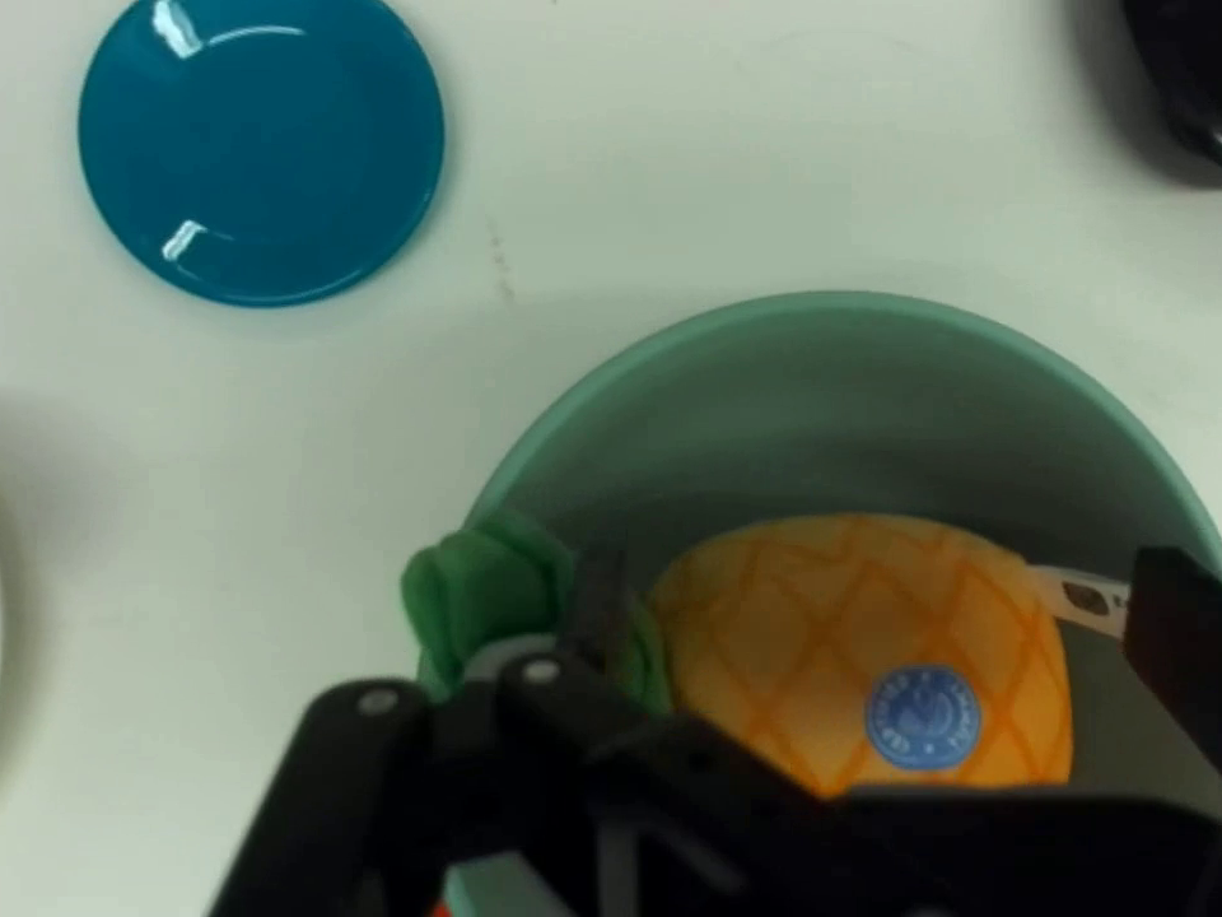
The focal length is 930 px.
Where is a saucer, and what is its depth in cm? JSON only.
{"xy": [261, 154], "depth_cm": 26.6}
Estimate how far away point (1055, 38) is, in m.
0.292
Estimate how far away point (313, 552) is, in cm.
26.1
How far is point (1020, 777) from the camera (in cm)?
18.0
